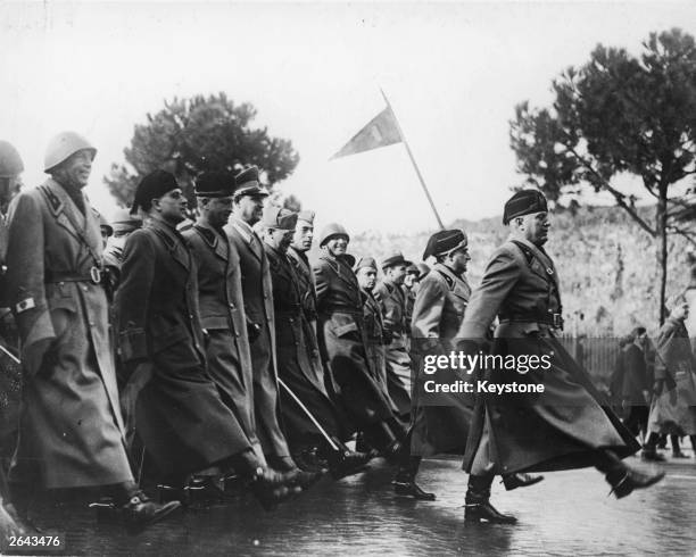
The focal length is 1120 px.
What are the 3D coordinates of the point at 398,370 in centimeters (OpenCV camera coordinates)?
(47, 85, 1038)

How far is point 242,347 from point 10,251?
5.80ft

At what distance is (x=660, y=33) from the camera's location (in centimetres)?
874

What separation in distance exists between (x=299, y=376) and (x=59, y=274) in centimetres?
244

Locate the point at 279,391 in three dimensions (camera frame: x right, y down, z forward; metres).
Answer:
(-0.52, 0.85, 8.48)

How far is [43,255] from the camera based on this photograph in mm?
6883

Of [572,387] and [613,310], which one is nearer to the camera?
[572,387]

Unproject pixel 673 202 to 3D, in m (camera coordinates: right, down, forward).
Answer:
(2.63, -0.61, 9.08)

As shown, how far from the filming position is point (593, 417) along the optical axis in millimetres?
7395

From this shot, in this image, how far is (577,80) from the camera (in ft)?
29.5

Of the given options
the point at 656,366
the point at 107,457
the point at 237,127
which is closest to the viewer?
the point at 107,457

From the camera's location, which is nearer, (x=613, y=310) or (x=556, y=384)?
(x=556, y=384)

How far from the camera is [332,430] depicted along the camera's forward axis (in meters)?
8.66

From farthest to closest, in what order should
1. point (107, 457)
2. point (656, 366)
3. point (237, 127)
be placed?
point (656, 366), point (237, 127), point (107, 457)

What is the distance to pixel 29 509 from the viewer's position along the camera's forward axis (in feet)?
23.6

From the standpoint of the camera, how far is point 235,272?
26.3 feet

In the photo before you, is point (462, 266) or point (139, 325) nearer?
point (139, 325)

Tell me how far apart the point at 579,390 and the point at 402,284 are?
4324 mm

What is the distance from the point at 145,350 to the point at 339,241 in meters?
2.84

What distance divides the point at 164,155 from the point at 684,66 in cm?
411

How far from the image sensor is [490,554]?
7086 millimetres

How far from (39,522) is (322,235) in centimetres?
337

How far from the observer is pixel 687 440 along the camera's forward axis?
14.4 metres
